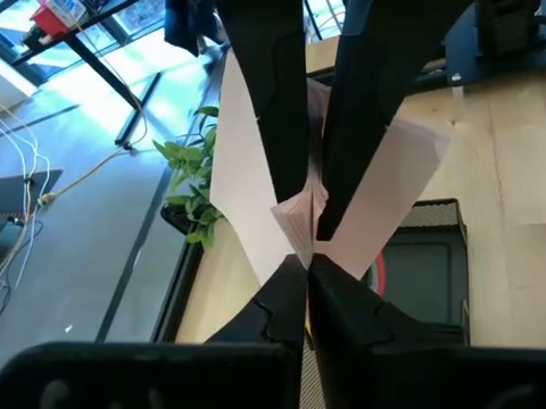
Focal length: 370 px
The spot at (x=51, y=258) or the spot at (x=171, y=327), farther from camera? The spot at (x=51, y=258).
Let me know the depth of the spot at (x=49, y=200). ~290 cm.
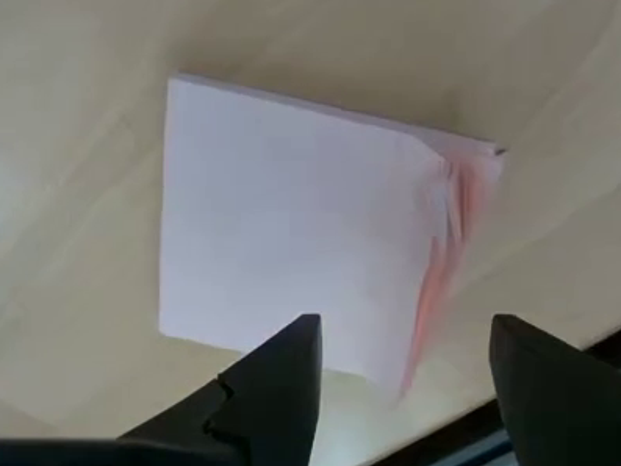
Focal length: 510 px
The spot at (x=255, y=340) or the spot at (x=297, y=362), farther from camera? The spot at (x=255, y=340).
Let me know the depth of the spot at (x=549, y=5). ~11 cm.
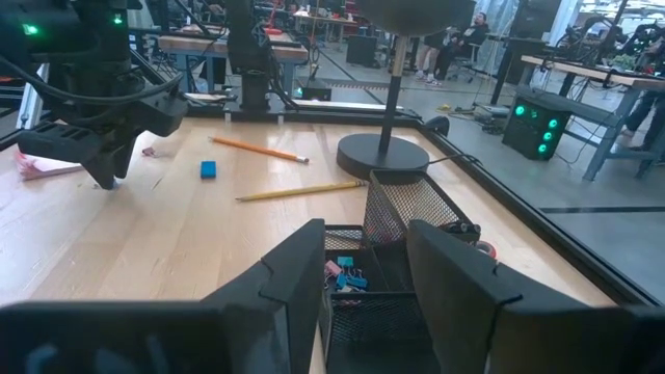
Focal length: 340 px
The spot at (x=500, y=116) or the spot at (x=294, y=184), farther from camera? The spot at (x=500, y=116).
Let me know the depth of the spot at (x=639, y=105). ~261 cm.
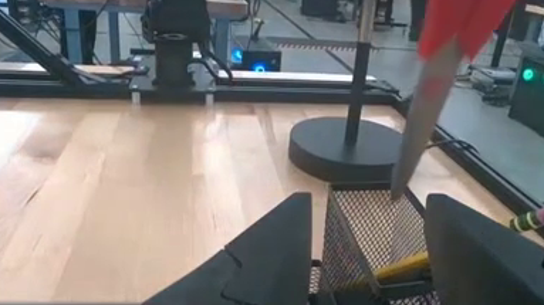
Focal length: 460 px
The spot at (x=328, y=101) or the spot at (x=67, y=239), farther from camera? The spot at (x=328, y=101).
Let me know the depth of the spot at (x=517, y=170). ~237 cm.
